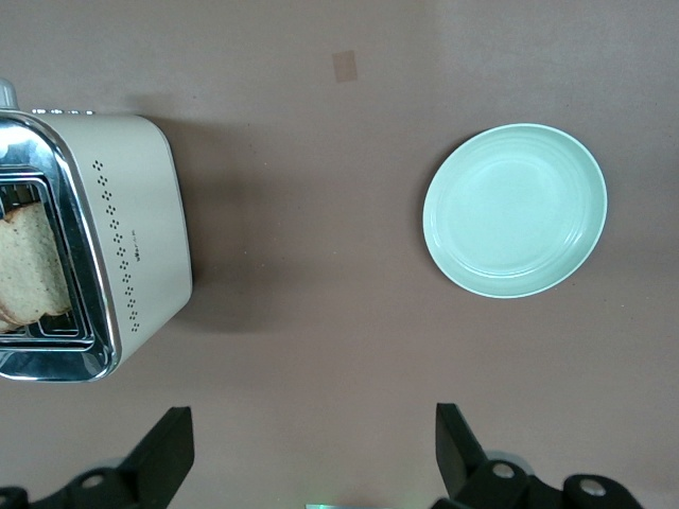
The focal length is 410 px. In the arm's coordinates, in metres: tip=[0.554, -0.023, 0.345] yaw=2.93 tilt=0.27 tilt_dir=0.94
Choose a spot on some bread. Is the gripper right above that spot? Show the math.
Bread: at (31, 270)
Going straight down, the gripper lands at: (366, 213)
Error right in the image ≈ -0.274 m
Error up in the image ≈ -0.006 m
Image right, in the arm's axes = (cos(yaw), sin(yaw)) = (cos(2.93), sin(2.93)) = (-0.978, 0.210)
Image up, in the arm's axes = (-sin(yaw), cos(yaw)) = (-0.210, -0.978)
Move = error right · image right + error up · image up = -0.274 · (-0.978, 0.210) + (-0.006) · (-0.210, -0.978) = (0.269, -0.052) m
Goal = tip + move = (0.554, -0.023) + (0.269, -0.052) = (0.823, -0.075) m
Length of the move = √(0.269² + (-0.052)²) = 0.274 m
Lined up (within 0.02 m)? 0.274 ≥ 0.02, so no
